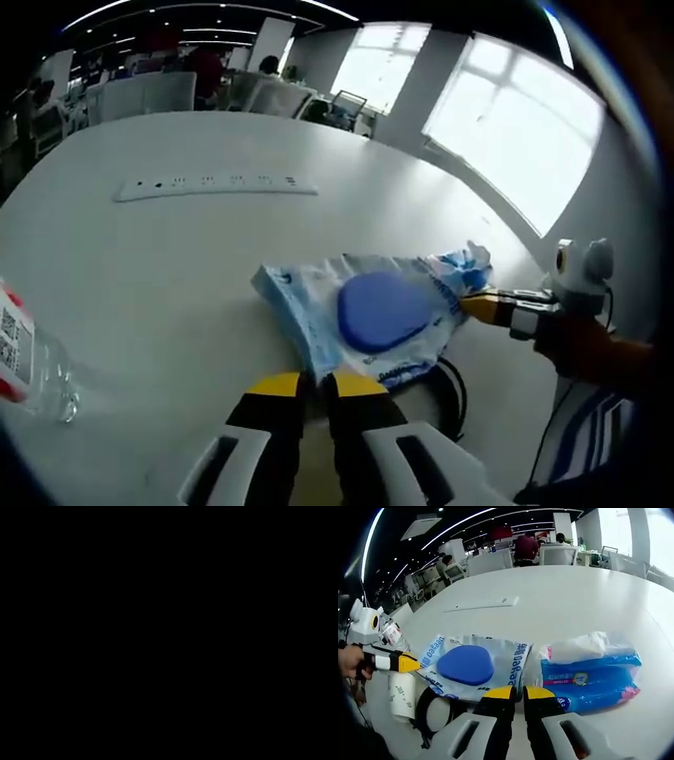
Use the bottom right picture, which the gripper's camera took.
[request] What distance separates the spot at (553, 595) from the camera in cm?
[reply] Approx. 35.9 centimeters
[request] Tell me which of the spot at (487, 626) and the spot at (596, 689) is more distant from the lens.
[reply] The spot at (487, 626)
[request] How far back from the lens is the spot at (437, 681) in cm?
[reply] Approx. 17.1 centimeters
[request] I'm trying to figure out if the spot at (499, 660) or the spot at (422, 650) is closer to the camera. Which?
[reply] The spot at (499, 660)
